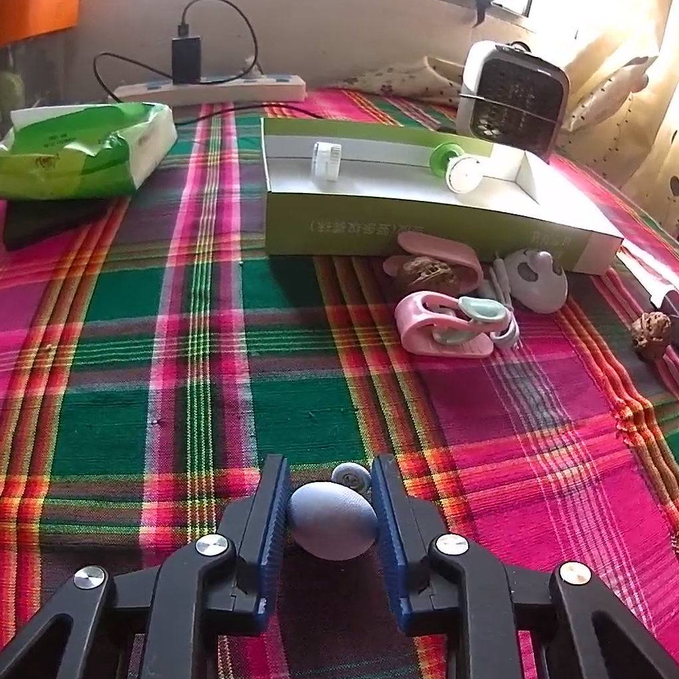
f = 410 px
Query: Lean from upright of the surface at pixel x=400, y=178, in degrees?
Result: Roughly 89 deg
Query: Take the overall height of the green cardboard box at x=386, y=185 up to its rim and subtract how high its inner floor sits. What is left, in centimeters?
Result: Roughly 3.5 centimeters
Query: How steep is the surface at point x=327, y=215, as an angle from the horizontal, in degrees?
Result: Roughly 89 deg
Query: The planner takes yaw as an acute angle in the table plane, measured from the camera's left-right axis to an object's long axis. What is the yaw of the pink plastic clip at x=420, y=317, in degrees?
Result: Roughly 4 deg
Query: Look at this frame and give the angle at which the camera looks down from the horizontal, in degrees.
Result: Roughly 45 deg
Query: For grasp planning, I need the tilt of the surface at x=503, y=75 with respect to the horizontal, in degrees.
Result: Roughly 88 deg
